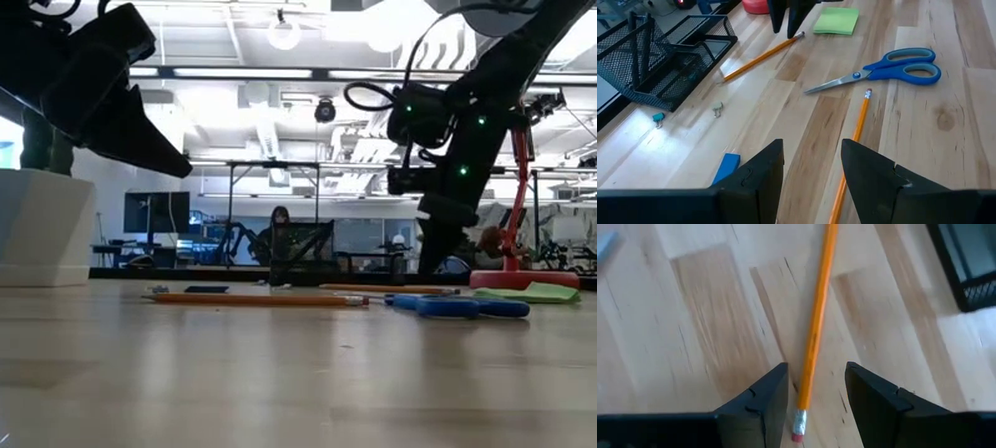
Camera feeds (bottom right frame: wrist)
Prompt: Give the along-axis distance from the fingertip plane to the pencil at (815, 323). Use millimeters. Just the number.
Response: 25

